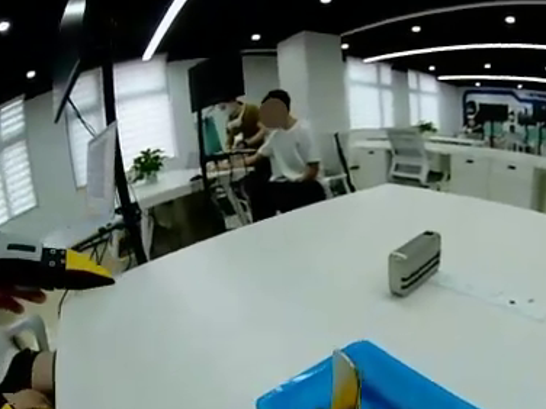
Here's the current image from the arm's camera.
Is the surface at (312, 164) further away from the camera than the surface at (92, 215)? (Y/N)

Y

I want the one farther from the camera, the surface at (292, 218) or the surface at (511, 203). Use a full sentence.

Between the surface at (292, 218) and the surface at (511, 203), the greater distance from the camera belongs to the surface at (511, 203).

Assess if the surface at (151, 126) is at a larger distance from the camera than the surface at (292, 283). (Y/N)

Y

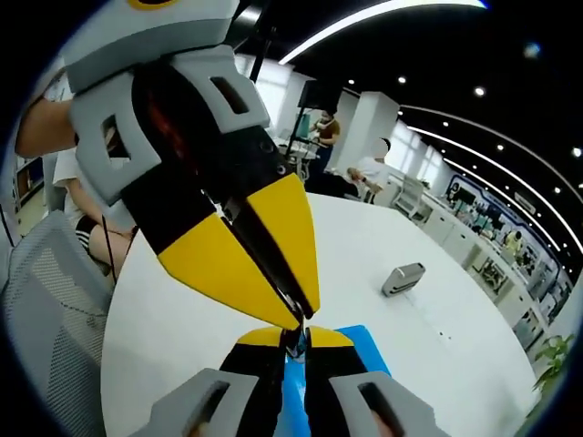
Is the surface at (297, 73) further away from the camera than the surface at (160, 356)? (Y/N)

Y

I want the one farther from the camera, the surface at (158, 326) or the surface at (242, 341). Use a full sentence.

Between the surface at (158, 326) and the surface at (242, 341), the greater distance from the camera belongs to the surface at (158, 326).

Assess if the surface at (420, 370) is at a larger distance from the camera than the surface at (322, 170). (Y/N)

N

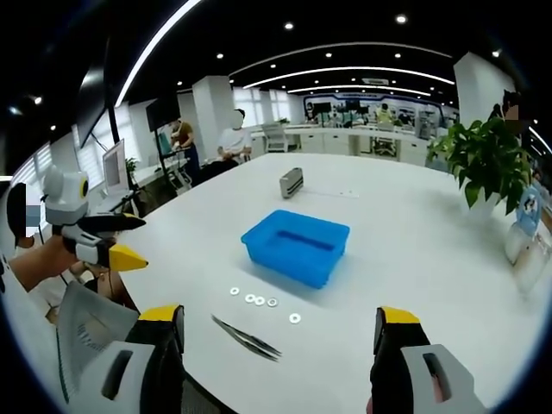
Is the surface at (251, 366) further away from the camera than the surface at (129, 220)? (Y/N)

N

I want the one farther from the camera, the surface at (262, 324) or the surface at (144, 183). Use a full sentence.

Between the surface at (262, 324) and the surface at (144, 183), the greater distance from the camera belongs to the surface at (144, 183).

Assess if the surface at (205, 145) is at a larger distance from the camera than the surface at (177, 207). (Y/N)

Y

